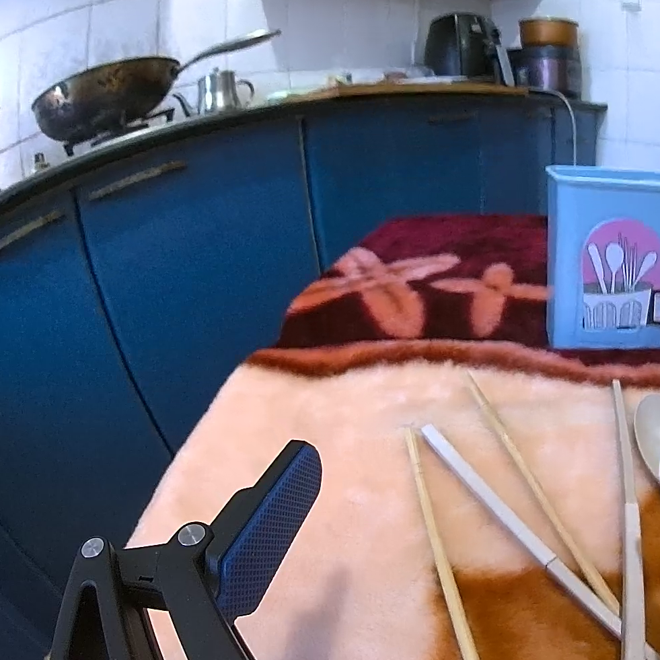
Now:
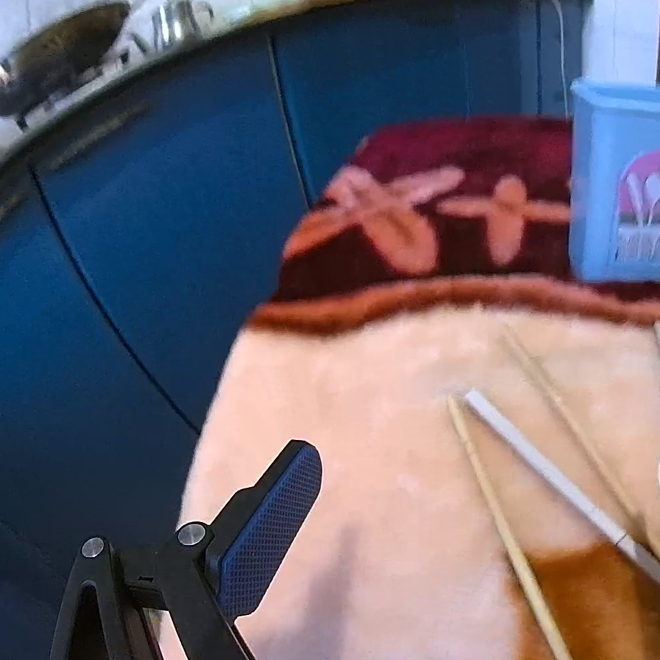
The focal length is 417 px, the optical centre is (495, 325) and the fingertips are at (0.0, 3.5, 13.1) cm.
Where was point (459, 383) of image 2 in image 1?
[418, 420]
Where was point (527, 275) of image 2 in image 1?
[500, 341]
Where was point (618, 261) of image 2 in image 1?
[585, 329]
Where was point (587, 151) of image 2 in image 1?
[555, 225]
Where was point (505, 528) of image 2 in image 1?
[437, 546]
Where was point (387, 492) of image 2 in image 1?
[337, 503]
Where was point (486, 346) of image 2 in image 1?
[449, 393]
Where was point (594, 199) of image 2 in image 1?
[560, 269]
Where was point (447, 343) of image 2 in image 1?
[415, 389]
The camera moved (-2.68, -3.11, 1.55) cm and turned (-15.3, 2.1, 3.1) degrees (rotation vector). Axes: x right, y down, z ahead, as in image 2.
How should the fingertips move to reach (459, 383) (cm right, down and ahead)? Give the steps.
In image 1: (418, 420)
Lens distortion: small
Corrected for the turn = (418, 420) rotated by (15.3, -2.1, -3.1) degrees = (406, 312)
Parallax in y = 312 - 383 = -71 px
Pixels from centre = 312 - 325 = -13 px
Depth = (focal length * move down - pixels from centre * move ahead) / parallax = (417 * (-3.11) - (-13) * 1.55) / (-71) = (-1296.87 - (-20.15)) / (-71) = -1276.72 / (-71) = 18.0 cm
Right of the camera = (x - centre x) * depth / focal length = (459 - 495) * 18.0 / 417 = -1.6 cm
Down from the camera = (y - centre y) * depth / focal length = (383 - 325) * 18.0 / 417 = 2.5 cm
From the fingertips = (right, down, depth) - fingertips = (-1.6, 2.5, 18.0) - (0.0, 3.5, 13.1) = (-1.6, -1.0, 4.9) cm
Would closing now pinch that exact spot? no
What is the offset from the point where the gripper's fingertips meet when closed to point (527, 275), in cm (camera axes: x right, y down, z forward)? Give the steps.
In image 1: (500, 341)
Lens distortion: small
Corrected for the turn = (500, 341) rotated by (15.3, -2.1, -3.1) degrees = (482, 228)
Parallax in y = 228 - 275 = -47 px
Pixels from centre = 228 - 325 = -97 px
Depth = (focal length * move down - pixels from centre * move ahead) / parallax = (417 * (-3.11) - (-97) * 1.55) / (-47) = (-1296.87 - (-150.35)) / (-47) = -1146.52 / (-47) = 24.4 cm
Right of the camera = (x - centre x) * depth / focal length = (527 - 495) * 24.4 / 417 = 1.9 cm
Down from the camera = (y - centre y) * depth / focal length = (275 - 325) * 24.4 / 417 = -2.9 cm
From the fingertips = (right, down, depth) - fingertips = (1.9, -2.9, 24.4) - (0.0, 3.5, 13.1) = (1.9, -6.4, 11.3) cm
Would closing now pinch that exact spot? no
